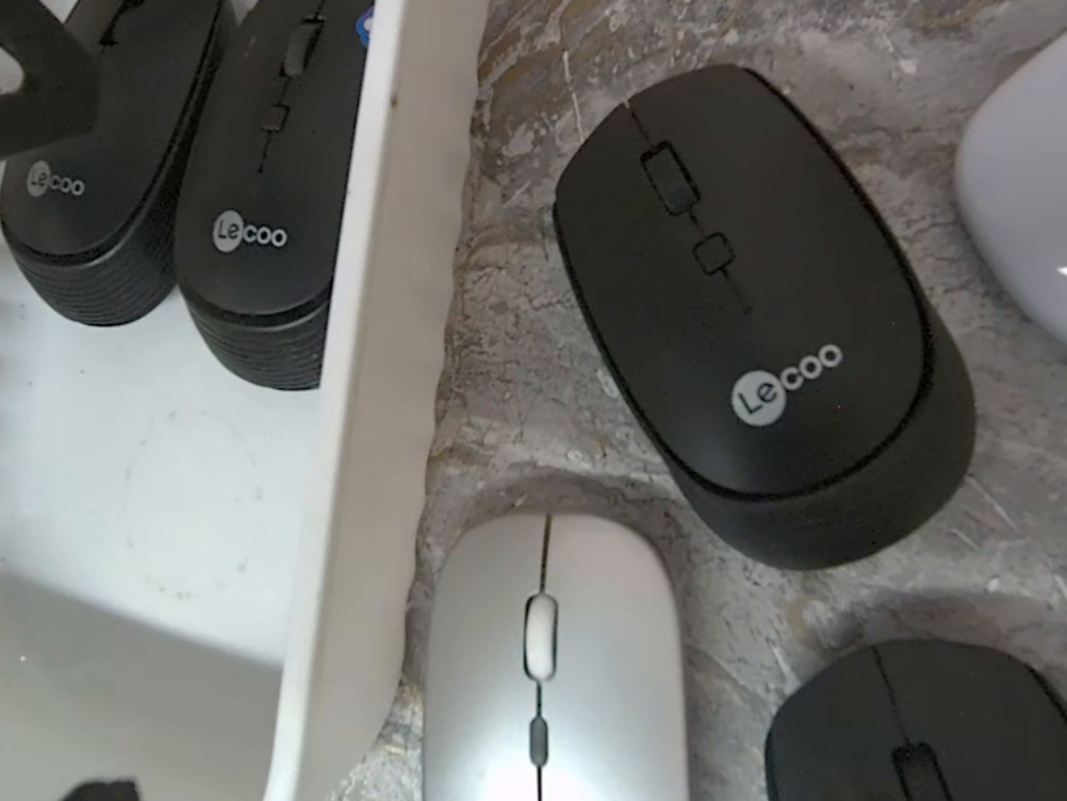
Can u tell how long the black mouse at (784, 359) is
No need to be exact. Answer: Estimated 98 millimetres.
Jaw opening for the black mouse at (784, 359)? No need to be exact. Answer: 57 millimetres
